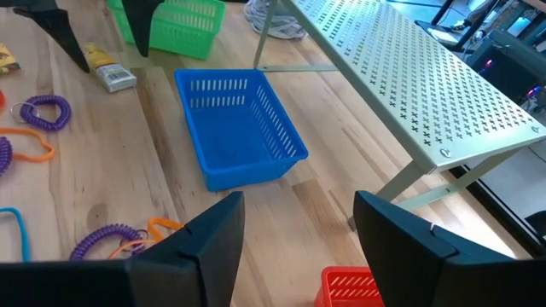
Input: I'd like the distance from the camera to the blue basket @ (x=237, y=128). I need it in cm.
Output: 36.9 centimeters.
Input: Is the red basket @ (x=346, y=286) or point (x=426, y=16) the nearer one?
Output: The red basket @ (x=346, y=286).
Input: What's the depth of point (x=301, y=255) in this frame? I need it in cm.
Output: 28.2 centimeters.
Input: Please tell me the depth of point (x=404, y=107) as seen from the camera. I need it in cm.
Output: 25.9 centimeters.
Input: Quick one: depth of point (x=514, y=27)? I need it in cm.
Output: 256.3 centimeters.
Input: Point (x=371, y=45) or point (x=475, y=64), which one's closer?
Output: Point (x=371, y=45).
